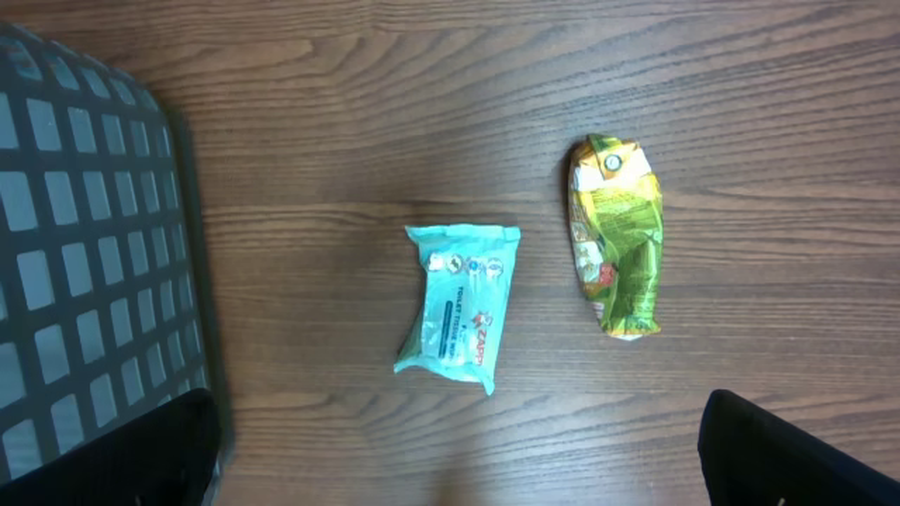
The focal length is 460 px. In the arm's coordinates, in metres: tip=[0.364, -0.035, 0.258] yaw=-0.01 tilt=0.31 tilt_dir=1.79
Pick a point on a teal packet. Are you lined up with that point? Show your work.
Teal packet: at (467, 252)
Where the gripper would land: (474, 248)
Error right in the picture ≈ -0.005 m
Error up in the picture ≈ -0.003 m
Picture right, in the arm's axes = (cos(yaw), sin(yaw)) = (cos(-0.01), sin(-0.01)) = (1.000, -0.010)
Picture up, in the arm's axes = (-sin(yaw), cos(yaw)) = (0.010, 1.000)
Move = error right × picture right + error up × picture up = -0.005 × (1.000, -0.010) + (-0.003) × (0.010, 1.000) = (-0.005, -0.003) m
Target = tip + move = (0.364, -0.035) + (-0.005, -0.003) = (0.359, -0.038) m
Length of the move = √((-0.005)² + (-0.003)²) = 0.006 m
Lined up (within 0.02 m)? 0.006 < 0.02, so yes
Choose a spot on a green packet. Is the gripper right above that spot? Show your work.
Green packet: at (613, 184)
Where the gripper would land: (474, 248)
Error right in the picture ≈ 0.089 m
Error up in the picture ≈ 0.048 m
Picture right, in the arm's axes = (cos(yaw), sin(yaw)) = (cos(-0.01), sin(-0.01)) = (1.000, -0.010)
Picture up, in the arm's axes = (-sin(yaw), cos(yaw)) = (0.010, 1.000)
Move = error right × picture right + error up × picture up = 0.089 × (1.000, -0.010) + 0.048 × (0.010, 1.000) = (0.089, 0.047) m
Target = tip + move = (0.364, -0.035) + (0.089, 0.047) = (0.453, 0.012) m
Length of the move = √(0.089² + 0.047²) = 0.101 m
Lined up (within 0.02 m)? 0.101 ≥ 0.02, so no
